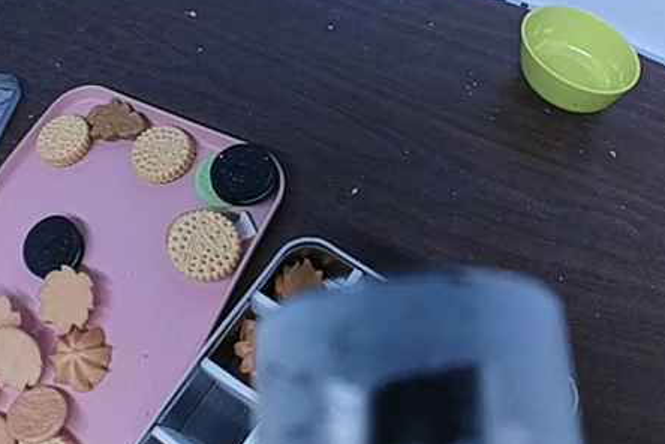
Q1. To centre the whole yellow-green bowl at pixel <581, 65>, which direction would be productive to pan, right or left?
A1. right

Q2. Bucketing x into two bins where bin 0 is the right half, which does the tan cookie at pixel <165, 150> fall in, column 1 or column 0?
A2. column 1

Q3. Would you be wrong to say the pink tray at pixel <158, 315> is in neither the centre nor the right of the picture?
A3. no

